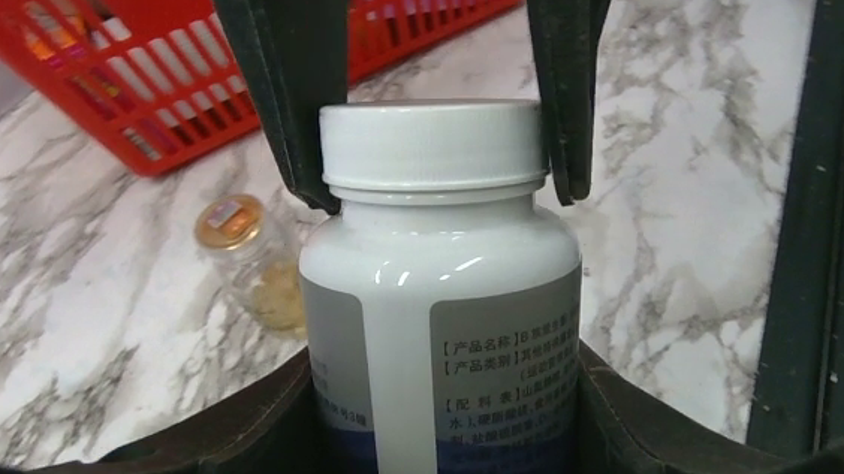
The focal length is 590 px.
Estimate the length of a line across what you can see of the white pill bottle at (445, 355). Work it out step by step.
Actual size ≈ 4.5 cm
Opposite edges: (312, 355), (576, 355)
Size in pixels = 576 - 312 = 264 px
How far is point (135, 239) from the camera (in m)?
0.45
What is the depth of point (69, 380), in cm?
38.3
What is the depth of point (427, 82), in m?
0.50
